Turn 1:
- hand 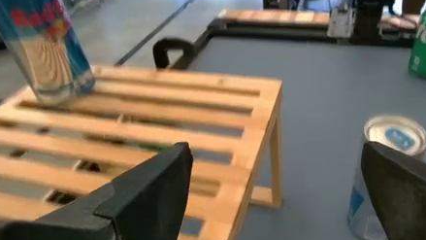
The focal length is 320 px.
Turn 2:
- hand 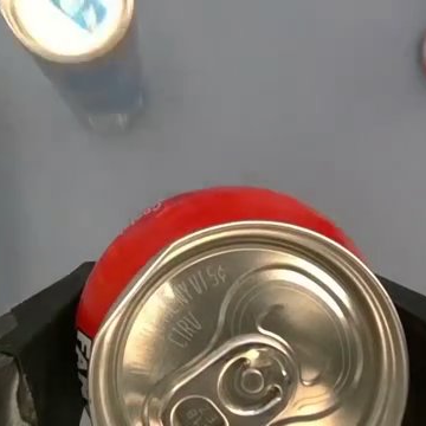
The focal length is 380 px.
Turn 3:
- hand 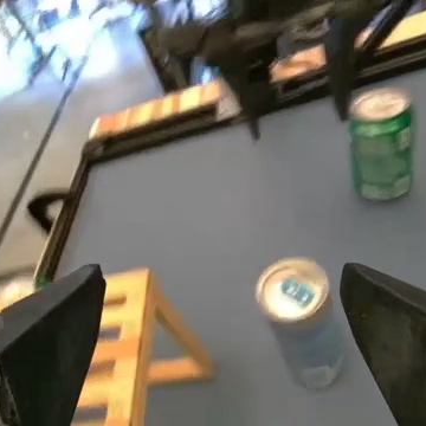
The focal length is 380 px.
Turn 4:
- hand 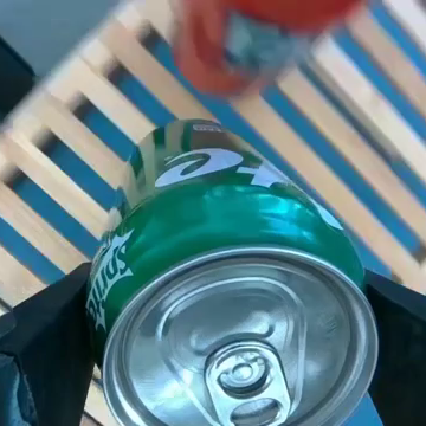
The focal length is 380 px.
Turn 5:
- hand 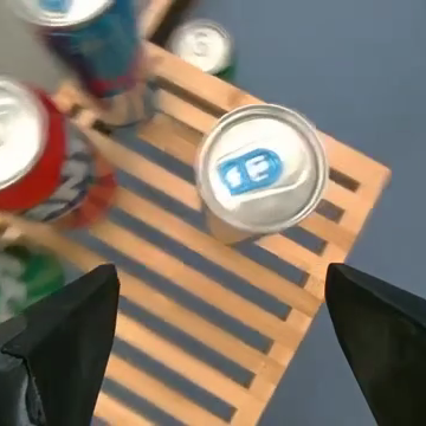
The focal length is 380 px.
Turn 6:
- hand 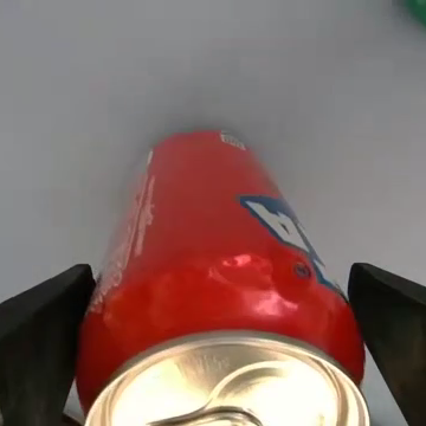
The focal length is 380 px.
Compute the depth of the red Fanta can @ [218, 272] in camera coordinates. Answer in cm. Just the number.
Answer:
7.3
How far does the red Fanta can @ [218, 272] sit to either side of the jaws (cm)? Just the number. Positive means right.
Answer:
-0.4
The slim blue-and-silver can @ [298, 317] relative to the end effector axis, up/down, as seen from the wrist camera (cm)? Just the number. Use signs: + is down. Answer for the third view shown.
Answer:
10.5
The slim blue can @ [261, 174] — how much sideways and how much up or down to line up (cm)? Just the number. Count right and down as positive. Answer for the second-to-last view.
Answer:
(1.6, -2.3)
